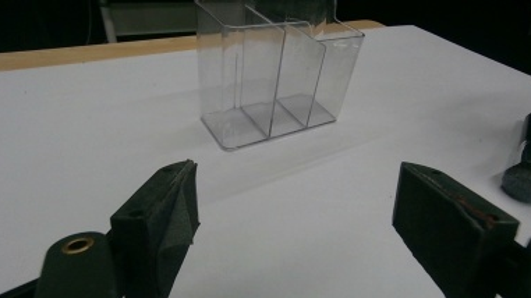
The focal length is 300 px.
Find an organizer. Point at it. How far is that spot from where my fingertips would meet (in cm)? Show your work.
Where the fingertips would meet: at (292, 187), depth ≈ 11.4 cm
Organizer: at (278, 49), depth ≈ 21.2 cm
Ahead = object depth - fingertip depth = 21.2 - 11.4 = 9.8 cm
Right of the fingertips ≈ -0.2 cm
Down from the fingertips ≈ -9.0 cm
Straight-line distance = √(ahead² + right² + down²) = √(9.8² + (-0.2)² + (-9.0)²) = 13.3 cm
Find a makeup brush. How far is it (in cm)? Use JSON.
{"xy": [527, 183], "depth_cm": 24.3}
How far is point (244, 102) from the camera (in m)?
0.23
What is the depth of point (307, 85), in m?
0.25
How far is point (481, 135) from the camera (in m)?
0.33
